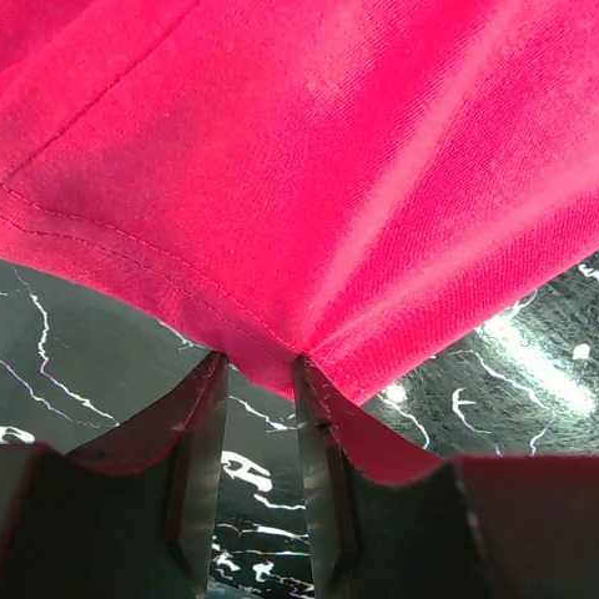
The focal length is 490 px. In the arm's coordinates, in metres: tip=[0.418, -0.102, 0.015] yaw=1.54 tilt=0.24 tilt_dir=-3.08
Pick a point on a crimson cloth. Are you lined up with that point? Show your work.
Crimson cloth: at (335, 181)
Where the gripper would land: (260, 367)
Offset right in the picture ≈ 0.017 m
Offset up in the picture ≈ 0.062 m
Picture right, in the arm's axes = (cos(yaw), sin(yaw)) = (cos(1.54), sin(1.54)) = (0.031, 1.000)
Picture up, in the arm's axes = (-sin(yaw), cos(yaw)) = (-1.000, 0.031)
Move = offset right × picture right + offset up × picture up = 0.017 × (0.031, 1.000) + 0.062 × (-1.000, 0.031) = (-0.061, 0.019) m
New position = tip + move = (0.418, -0.102) + (-0.061, 0.019) = (0.357, -0.083) m
Distance to move = √((-0.061)² + 0.019²) = 0.064 m
Lined up (within 0.02 m)? 0.064 ≥ 0.02, so no
